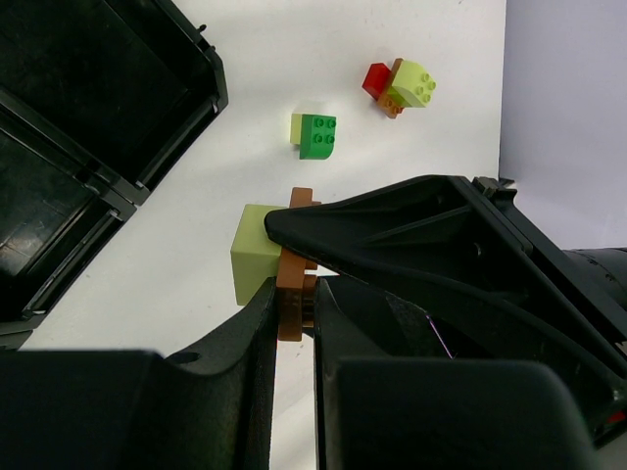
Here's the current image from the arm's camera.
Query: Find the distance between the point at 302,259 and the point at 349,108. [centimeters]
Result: Approx. 35.8 cm
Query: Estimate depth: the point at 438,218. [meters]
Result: Approx. 0.145 m
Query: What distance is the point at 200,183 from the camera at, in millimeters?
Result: Approx. 372 mm
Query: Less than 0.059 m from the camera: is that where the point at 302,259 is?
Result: No
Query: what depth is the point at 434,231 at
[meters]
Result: Approx. 0.145 m
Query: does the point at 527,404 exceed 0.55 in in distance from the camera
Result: Yes
